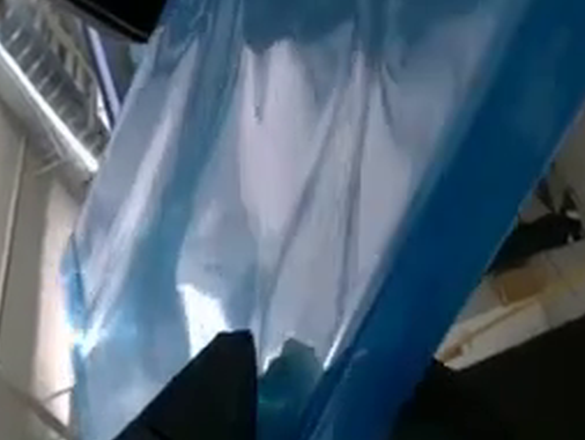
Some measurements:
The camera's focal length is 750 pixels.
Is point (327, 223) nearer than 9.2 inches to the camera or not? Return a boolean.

True

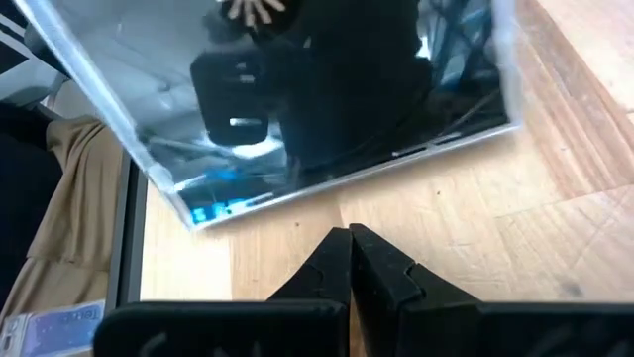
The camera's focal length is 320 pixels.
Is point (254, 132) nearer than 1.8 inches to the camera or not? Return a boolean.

False

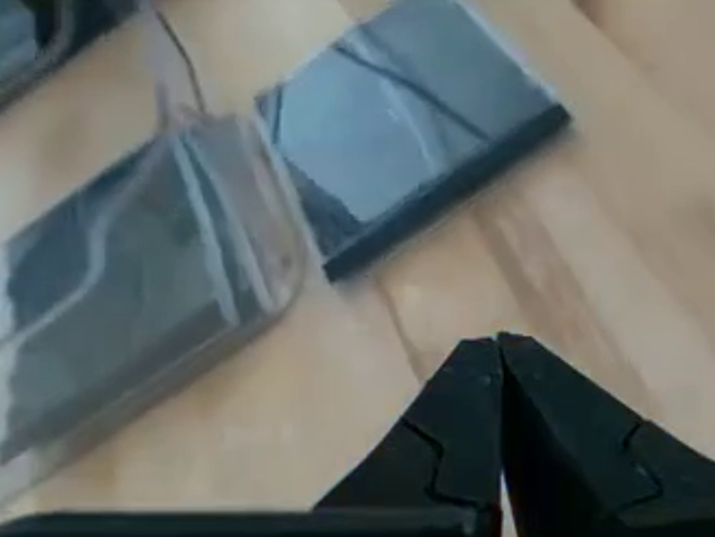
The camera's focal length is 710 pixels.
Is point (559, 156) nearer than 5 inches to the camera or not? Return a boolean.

False

